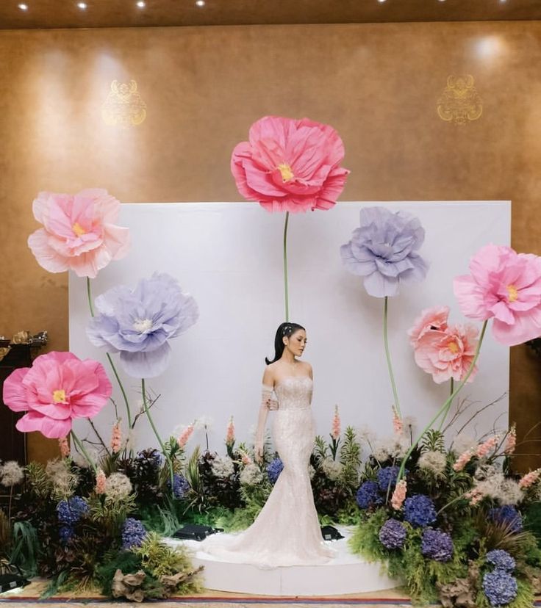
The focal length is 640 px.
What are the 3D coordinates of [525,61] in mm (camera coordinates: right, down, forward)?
(2151, -2046, 5398)

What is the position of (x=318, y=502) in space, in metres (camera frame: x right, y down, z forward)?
(0.31, 1.28, 4.12)

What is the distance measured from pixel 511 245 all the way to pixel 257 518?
3220mm

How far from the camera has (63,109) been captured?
18.1ft

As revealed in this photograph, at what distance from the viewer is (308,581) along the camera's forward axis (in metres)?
3.55

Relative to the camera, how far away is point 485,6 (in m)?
5.21

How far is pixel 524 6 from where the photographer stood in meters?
5.23

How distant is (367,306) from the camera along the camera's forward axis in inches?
176

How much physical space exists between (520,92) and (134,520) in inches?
178

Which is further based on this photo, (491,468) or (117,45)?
(117,45)

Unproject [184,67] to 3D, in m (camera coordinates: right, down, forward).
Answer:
(-0.73, -2.01, 5.45)

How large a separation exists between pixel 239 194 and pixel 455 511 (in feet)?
9.84

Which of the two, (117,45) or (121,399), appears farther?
(117,45)

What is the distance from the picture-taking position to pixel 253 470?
4.06 meters

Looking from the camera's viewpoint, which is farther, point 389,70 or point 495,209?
point 389,70

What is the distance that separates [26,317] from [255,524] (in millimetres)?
2928

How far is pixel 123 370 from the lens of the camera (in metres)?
4.54

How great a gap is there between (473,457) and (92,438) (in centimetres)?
259

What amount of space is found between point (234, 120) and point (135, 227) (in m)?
1.51

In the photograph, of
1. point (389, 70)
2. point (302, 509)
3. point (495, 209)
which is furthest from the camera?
point (389, 70)

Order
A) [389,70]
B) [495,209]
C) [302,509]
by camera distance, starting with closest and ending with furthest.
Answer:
[302,509]
[495,209]
[389,70]

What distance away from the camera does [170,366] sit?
4484 mm

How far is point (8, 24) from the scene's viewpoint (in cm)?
550
